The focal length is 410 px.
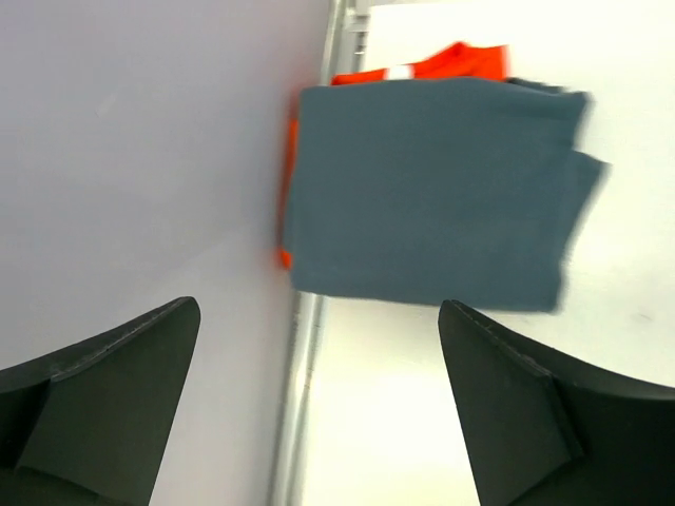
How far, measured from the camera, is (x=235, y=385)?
412 mm

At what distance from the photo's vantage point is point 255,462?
47.1cm

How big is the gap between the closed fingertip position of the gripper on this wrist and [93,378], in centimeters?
7.8

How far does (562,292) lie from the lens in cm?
37.1

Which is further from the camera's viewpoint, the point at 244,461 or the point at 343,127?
the point at 244,461

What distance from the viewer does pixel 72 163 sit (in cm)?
22.0

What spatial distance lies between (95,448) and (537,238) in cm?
33.4

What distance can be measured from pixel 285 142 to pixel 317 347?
22.4 centimetres

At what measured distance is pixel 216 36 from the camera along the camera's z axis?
315 millimetres

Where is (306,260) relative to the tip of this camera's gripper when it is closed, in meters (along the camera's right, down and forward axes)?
(-0.020, -0.016, 0.243)

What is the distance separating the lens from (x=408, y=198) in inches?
14.22

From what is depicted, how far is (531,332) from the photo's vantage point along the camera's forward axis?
1.245 ft

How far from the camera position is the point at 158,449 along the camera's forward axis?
0.12 meters

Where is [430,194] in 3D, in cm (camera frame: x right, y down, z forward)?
(8.4, -5.6, 35.6)

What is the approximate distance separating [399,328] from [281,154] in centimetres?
21.9

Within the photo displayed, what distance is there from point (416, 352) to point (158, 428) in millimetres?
329

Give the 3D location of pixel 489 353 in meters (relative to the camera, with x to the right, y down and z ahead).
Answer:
(0.039, 0.023, 0.102)

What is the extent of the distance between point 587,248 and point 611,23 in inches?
7.90

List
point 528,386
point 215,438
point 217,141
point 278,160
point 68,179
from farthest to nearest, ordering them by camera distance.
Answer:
point 278,160 → point 215,438 → point 217,141 → point 68,179 → point 528,386

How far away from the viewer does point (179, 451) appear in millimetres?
340

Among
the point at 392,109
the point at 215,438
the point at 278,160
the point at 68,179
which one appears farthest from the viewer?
the point at 278,160

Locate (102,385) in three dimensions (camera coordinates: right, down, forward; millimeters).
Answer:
(-50, 28, 89)

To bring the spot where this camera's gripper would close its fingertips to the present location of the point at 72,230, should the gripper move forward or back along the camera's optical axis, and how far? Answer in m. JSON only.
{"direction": "forward", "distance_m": 0.076}

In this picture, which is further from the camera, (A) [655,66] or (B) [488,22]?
(B) [488,22]

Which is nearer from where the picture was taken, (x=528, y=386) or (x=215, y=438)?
(x=528, y=386)

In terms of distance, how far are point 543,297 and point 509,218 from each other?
71mm

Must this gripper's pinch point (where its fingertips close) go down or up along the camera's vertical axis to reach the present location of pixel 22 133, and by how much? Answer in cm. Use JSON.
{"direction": "up", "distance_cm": 7.7}
